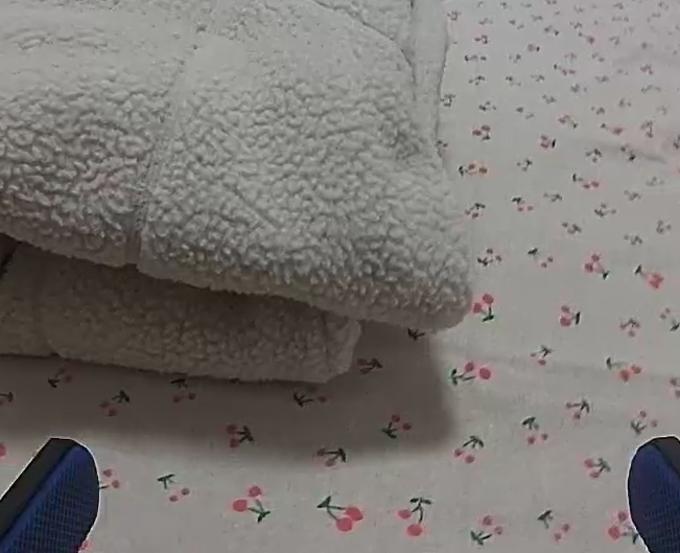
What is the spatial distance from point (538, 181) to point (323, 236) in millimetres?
187

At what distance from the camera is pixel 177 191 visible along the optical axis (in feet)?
0.680

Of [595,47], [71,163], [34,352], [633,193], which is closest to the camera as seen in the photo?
[71,163]

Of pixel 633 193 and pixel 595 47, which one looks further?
pixel 595 47

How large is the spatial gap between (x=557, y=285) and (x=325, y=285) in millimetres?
136

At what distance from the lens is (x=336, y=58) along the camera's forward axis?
0.239m

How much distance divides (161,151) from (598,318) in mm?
208

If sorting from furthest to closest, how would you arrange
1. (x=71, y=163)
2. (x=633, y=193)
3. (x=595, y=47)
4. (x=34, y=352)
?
(x=595, y=47)
(x=633, y=193)
(x=34, y=352)
(x=71, y=163)

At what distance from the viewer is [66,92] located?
201 mm

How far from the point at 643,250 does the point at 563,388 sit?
0.364 ft

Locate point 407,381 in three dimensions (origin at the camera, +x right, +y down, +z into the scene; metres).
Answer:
(0.028, 0.043, 0.261)

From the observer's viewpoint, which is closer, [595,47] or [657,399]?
[657,399]

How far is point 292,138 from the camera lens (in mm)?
223

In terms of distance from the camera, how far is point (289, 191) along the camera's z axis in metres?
0.217

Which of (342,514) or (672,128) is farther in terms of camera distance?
(672,128)

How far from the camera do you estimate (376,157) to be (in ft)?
0.738

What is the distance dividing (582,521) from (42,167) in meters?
0.231

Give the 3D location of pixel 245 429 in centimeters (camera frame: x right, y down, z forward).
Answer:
(-3.7, 5.9, 24.3)

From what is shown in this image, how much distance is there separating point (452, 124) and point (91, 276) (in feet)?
0.799

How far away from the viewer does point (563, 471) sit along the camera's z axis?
233 millimetres

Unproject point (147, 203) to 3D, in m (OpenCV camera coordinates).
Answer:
(-0.064, -0.024, 0.205)

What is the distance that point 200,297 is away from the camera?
0.243 metres

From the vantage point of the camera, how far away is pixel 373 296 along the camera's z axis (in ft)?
0.730
